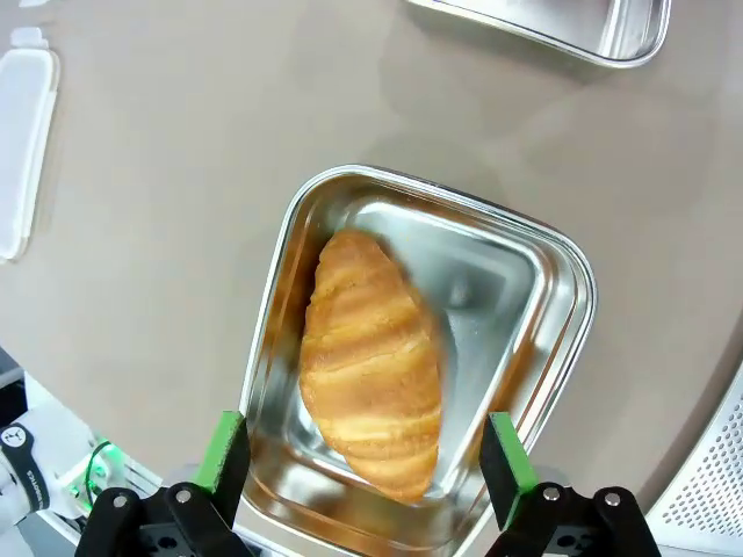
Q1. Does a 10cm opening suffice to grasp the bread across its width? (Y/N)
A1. Y

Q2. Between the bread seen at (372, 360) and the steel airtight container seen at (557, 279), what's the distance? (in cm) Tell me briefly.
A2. 9.5cm or so.

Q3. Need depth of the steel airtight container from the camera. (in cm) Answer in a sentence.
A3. The steel airtight container sits about 18.6cm away.

